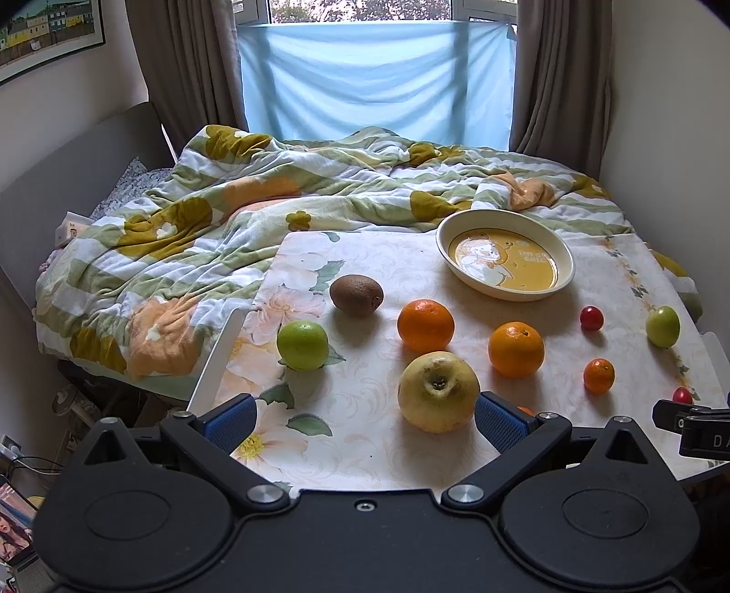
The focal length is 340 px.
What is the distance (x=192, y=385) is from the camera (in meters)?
0.67

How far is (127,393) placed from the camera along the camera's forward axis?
917 millimetres

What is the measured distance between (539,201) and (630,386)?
817 mm

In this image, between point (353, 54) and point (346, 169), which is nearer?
point (346, 169)

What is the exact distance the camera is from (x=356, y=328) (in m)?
0.38

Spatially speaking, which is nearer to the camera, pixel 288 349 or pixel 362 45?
pixel 288 349

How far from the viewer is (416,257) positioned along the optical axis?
1.521ft

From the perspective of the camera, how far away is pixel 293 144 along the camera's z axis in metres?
1.30

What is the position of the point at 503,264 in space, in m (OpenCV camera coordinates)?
(0.190, -0.075, 0.438)

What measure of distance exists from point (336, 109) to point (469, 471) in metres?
1.62

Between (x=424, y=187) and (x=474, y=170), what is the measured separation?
0.20 meters

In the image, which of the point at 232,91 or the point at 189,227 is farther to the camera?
the point at 232,91

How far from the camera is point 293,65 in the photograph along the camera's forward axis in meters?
1.24

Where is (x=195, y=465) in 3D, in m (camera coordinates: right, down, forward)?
(-0.041, 0.036, 0.070)

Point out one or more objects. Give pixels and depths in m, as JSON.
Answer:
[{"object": "kiwi", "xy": [356, 295], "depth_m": 0.366}, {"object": "rumpled flowered quilt", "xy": [227, 229], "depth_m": 0.886}, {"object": "green apple", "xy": [303, 345], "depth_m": 0.317}, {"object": "big yellow apple", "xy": [437, 391], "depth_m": 0.262}]

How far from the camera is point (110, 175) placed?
3.207 ft

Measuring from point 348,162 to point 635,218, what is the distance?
1108 millimetres

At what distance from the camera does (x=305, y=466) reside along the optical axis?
273 millimetres
